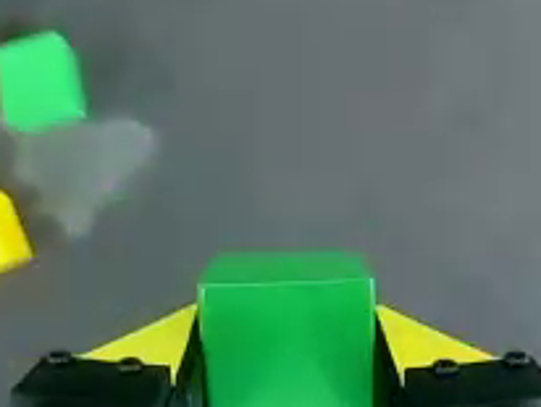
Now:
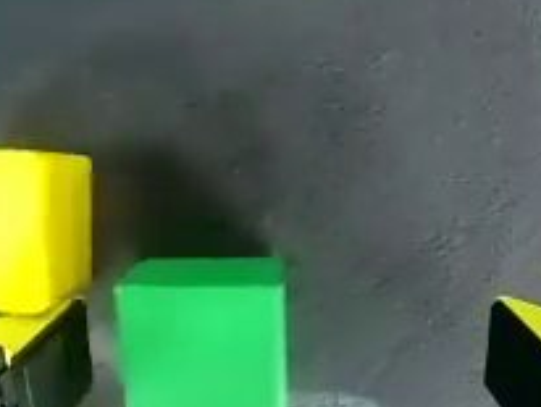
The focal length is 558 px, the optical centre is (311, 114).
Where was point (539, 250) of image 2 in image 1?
[202, 24]
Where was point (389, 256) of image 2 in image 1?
[125, 42]
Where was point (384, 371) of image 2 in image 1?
[135, 101]
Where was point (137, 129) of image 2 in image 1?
[7, 18]
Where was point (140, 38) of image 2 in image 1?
out of view
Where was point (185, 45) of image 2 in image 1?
out of view
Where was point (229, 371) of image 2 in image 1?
[44, 79]
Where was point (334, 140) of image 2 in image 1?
out of view
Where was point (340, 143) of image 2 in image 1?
out of view
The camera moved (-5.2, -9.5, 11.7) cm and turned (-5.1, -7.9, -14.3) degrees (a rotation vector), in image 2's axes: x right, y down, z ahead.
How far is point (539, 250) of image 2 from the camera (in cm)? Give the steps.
In image 1: (202, 24)
Lens distortion: too large to triangulate
Depth by eye ≈ 11.4 cm
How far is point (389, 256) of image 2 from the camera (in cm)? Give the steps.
In image 1: (125, 42)
Lens distortion: too large to triangulate
Depth by eye ≈ 11.3 cm
